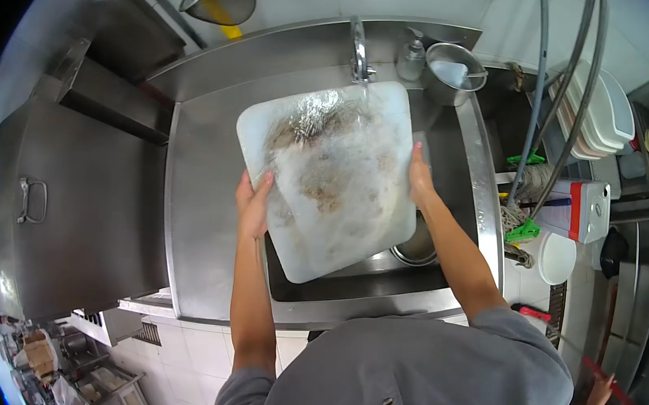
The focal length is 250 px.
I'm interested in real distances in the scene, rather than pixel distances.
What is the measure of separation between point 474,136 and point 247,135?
1.769 ft

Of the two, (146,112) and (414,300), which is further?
(146,112)

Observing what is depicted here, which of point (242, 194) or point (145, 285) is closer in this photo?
point (242, 194)

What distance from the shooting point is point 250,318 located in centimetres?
38.3

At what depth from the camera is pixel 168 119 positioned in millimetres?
655

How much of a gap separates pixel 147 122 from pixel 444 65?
852 mm

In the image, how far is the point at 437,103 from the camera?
598mm

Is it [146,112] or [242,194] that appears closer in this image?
[242,194]

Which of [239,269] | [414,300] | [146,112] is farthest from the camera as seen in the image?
[146,112]

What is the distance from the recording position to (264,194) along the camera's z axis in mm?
434

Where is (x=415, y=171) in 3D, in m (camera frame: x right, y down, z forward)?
(0.189, -0.068, 0.494)

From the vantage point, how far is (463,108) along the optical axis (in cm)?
54.8

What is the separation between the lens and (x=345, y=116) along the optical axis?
17.47 inches

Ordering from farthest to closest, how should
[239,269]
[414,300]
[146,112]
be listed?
[146,112] → [414,300] → [239,269]

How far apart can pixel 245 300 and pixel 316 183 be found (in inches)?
10.08

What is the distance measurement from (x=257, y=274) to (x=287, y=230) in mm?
109

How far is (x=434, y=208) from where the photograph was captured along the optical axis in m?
0.456

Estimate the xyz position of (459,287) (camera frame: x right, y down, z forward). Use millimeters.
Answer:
(240, 149, 376)

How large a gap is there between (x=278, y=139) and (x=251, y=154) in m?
0.054

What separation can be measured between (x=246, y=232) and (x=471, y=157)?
0.543 meters

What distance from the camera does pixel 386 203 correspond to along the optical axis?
54.2cm

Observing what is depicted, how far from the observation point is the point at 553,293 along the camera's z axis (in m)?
1.081

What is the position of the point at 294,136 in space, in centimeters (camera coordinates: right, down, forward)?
(-5.4, -11.8, 43.1)
